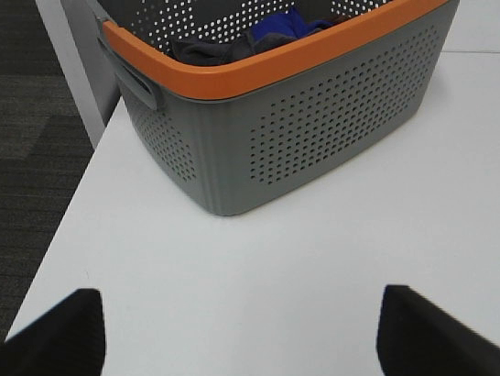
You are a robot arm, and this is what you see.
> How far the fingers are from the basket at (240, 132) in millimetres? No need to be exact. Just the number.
286
